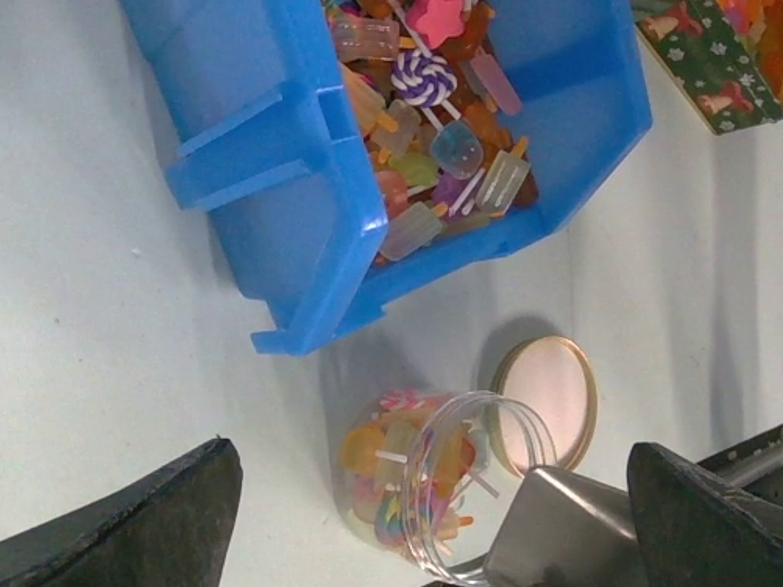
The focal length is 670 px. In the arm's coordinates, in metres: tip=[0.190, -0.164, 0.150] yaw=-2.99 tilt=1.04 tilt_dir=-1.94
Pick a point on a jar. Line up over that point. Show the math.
Jar: at (442, 451)
Spot straight below the gripper: (187, 412)
Error right in the image ≈ 0.092 m
Error up in the image ≈ -0.019 m
Image right, in the arm's axes = (cos(yaw), sin(yaw)) = (cos(-2.99), sin(-2.99)) = (-0.989, -0.151)
Image up, in the arm's axes = (-sin(yaw), cos(yaw)) = (0.151, -0.989)
Move = error right * image right + error up * image up = 0.092 * (-0.989, -0.151) + (-0.019) * (0.151, -0.989) = (-0.094, 0.005) m
Target = tip + move = (0.190, -0.164) + (-0.094, 0.005) = (0.096, -0.159) m
Length of the move = sqrt((-0.094)^2 + 0.005^2) = 0.094 m
Lined up before the move (within 0.02 m)? 0.094 >= 0.02, so no
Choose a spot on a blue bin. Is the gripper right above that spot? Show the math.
Blue bin: at (272, 167)
Spot straight below the gripper: (187, 412)
Error right in the image ≈ -0.004 m
Error up in the image ≈ 0.077 m
Image right, in the arm's axes = (cos(yaw), sin(yaw)) = (cos(-2.99), sin(-2.99)) = (-0.989, -0.151)
Image up, in the arm's axes = (-sin(yaw), cos(yaw)) = (0.151, -0.989)
Move = error right * image right + error up * image up = -0.004 * (-0.989, -0.151) + 0.077 * (0.151, -0.989) = (0.016, -0.076) m
Target = tip + move = (0.190, -0.164) + (0.016, -0.076) = (0.206, -0.240) m
Length of the move = sqrt(0.016^2 + (-0.076)^2) = 0.078 m
Lined up (within 0.02 m)? 0.078 >= 0.02, so no
